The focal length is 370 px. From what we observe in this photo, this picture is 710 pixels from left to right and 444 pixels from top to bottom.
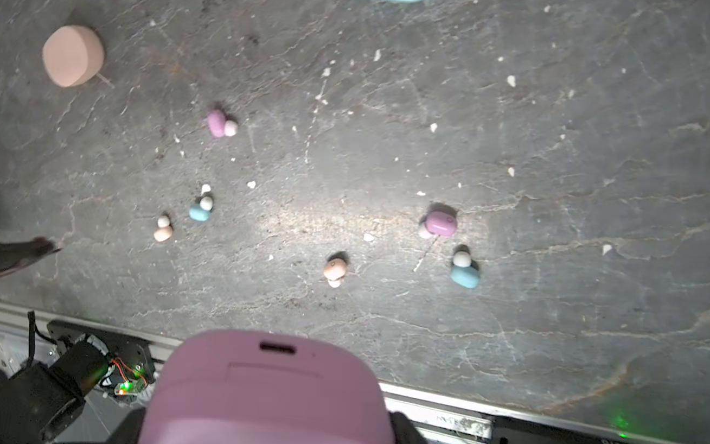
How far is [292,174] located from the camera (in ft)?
1.029

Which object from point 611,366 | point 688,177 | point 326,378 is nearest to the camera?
point 326,378

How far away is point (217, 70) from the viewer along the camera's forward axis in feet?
0.941

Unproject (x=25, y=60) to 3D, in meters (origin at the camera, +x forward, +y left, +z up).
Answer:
(0.312, 0.342, 0.160)

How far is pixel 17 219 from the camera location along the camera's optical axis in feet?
1.339

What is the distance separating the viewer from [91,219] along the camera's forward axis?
1.249ft

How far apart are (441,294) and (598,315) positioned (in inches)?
4.10

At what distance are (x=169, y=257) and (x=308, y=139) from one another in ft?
0.705

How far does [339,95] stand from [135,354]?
421mm

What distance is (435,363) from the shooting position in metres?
0.365

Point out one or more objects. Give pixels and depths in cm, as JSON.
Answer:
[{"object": "peach charging case", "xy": [72, 56], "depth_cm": 27.5}, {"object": "closed lilac charging case", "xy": [270, 423], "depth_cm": 7.0}]

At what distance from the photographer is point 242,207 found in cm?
33.5

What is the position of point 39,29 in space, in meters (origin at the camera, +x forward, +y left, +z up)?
(0.296, 0.307, 0.179)

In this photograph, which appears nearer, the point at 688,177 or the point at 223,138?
the point at 688,177

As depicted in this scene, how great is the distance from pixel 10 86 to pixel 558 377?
0.598 m

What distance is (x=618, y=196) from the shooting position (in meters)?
0.282

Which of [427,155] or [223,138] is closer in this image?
[427,155]

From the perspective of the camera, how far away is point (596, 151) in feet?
0.897
